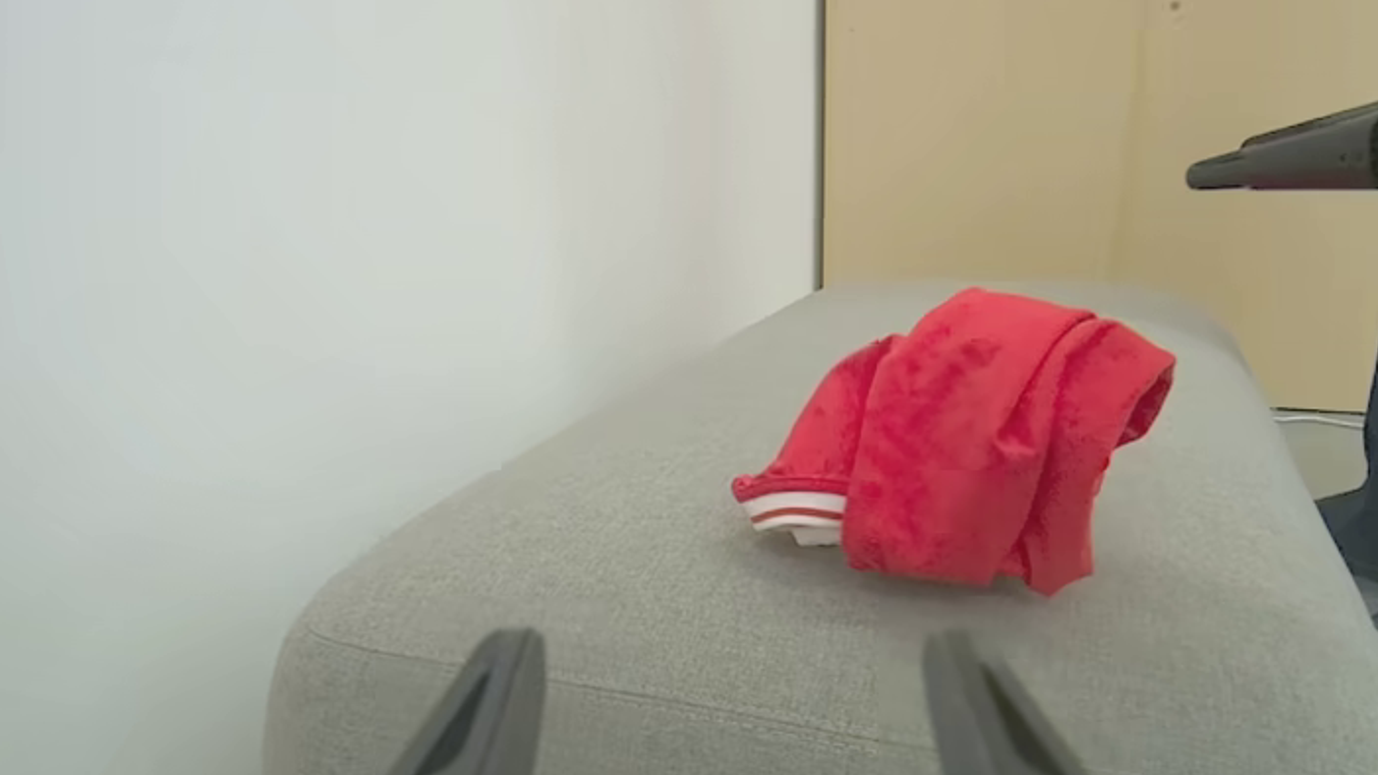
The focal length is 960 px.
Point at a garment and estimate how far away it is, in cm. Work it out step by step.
Pixel: (958, 433)
Edges: (895, 572), (1008, 296)
Span in pixels = sqrt((1008 - 895)^2 + (572 - 296)^2) = 298 px
Real span: about 12.0 cm
Depth = focal length * real span / span in pixels = 960 * 12.0 / 298 = 38.7 cm
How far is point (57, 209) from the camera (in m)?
0.54
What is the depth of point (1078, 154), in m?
1.80
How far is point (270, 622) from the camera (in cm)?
74.0
